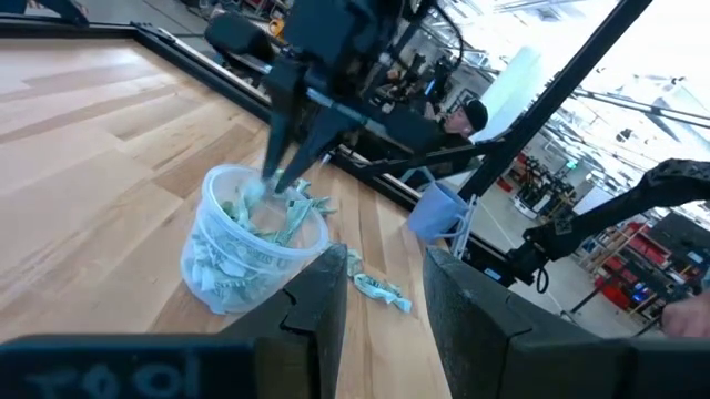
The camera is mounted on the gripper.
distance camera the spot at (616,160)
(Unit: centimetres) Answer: That's 417.2cm.
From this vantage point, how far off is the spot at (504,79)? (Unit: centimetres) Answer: Roughly 395.0cm.
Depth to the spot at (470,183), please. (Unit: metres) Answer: I'd say 0.836m.
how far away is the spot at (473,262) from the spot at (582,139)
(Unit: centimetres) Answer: Just about 426.2cm.
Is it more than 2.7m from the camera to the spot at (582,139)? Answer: Yep.
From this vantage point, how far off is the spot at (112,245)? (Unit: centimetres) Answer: It's 27.9cm away.
